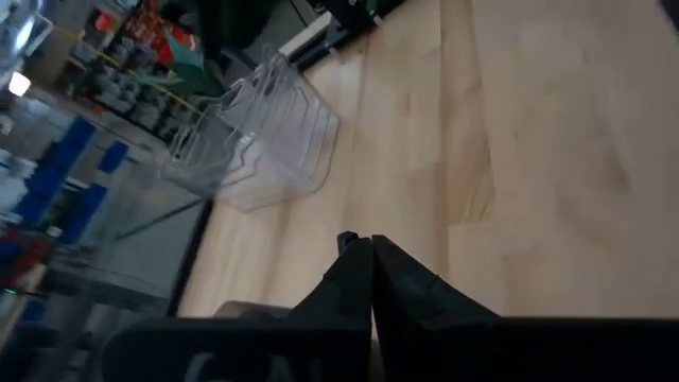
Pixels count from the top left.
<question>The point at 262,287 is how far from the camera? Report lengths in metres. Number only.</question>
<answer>0.481</answer>
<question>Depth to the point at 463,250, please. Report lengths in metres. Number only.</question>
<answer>0.309</answer>
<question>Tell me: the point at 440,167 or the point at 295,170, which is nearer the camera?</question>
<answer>point at 440,167</answer>
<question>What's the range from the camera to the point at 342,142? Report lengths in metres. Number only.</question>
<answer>0.516</answer>
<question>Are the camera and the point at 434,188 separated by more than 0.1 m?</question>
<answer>Yes.</answer>
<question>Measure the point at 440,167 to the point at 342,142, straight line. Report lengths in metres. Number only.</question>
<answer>0.186</answer>
